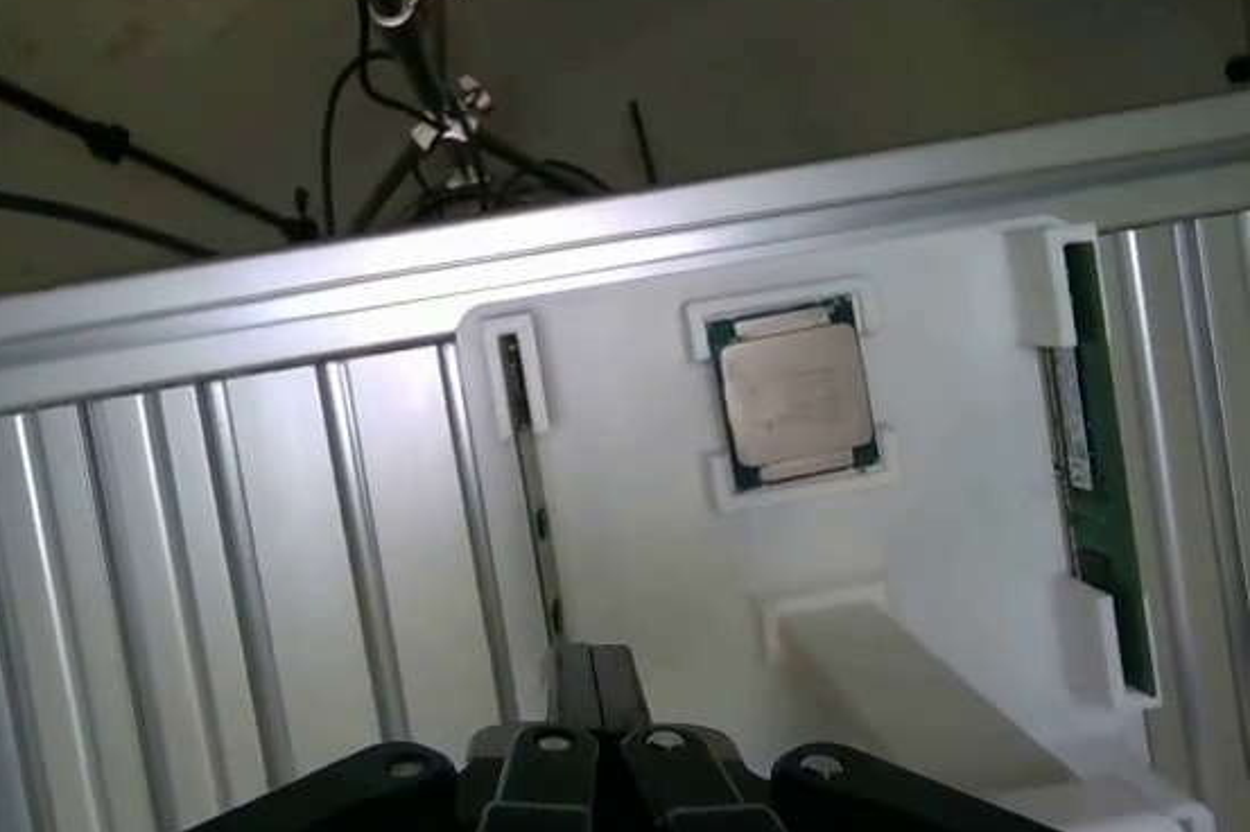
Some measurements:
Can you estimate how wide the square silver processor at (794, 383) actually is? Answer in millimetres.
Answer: About 42 mm
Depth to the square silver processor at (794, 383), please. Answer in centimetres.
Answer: About 26.3 cm
